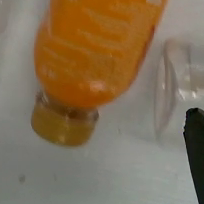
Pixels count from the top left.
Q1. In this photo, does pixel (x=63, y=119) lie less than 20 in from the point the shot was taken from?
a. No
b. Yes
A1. b

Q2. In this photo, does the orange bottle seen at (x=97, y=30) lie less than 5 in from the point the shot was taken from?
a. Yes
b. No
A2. b

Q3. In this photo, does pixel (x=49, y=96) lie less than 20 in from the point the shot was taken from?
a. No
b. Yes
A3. b

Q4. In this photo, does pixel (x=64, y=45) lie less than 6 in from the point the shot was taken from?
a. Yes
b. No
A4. b

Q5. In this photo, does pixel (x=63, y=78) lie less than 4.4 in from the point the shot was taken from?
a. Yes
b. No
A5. b

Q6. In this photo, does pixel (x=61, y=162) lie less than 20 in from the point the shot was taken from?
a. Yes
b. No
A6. a

